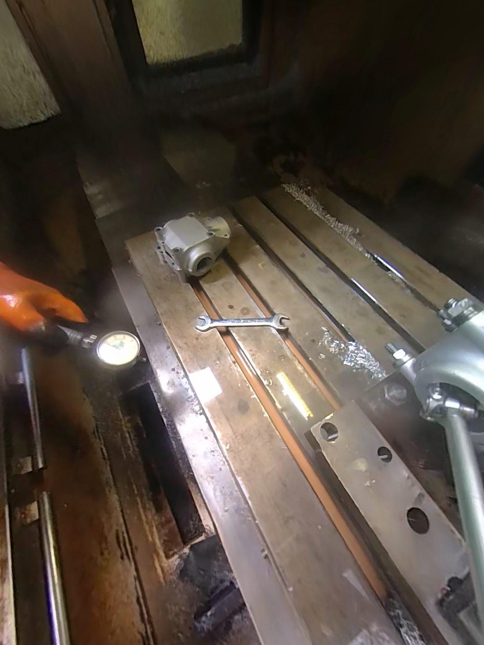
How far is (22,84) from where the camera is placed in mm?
996

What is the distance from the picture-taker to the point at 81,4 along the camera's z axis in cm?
99.7

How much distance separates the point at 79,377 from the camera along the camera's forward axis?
876 mm

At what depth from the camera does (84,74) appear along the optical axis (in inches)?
43.68

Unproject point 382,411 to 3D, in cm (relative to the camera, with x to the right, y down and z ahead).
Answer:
(15.1, 9.6, 26.0)

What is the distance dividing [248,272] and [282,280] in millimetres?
80

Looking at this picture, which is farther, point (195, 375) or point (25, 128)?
point (25, 128)

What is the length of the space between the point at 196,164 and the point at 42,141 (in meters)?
0.723

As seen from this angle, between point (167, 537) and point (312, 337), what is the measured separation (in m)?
0.763

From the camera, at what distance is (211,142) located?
3.619ft

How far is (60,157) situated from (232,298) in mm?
1191

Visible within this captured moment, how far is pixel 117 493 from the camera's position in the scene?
752 millimetres

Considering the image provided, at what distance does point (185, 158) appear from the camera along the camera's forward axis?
105.6cm

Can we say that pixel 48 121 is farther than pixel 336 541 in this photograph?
Yes

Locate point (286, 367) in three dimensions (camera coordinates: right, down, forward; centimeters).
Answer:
(8.1, 8.2, 43.6)

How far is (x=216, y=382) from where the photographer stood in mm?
426

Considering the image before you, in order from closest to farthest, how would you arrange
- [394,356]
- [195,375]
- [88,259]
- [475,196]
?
[394,356] < [195,375] < [475,196] < [88,259]

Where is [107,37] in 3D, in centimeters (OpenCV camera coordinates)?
(-61.5, -130.7, 111.1)

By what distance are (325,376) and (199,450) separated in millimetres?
263

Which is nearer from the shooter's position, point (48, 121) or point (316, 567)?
point (316, 567)

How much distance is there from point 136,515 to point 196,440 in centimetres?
53.5

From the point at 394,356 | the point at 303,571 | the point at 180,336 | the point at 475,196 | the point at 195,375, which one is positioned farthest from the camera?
the point at 475,196

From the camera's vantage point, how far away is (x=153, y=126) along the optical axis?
116.9 cm
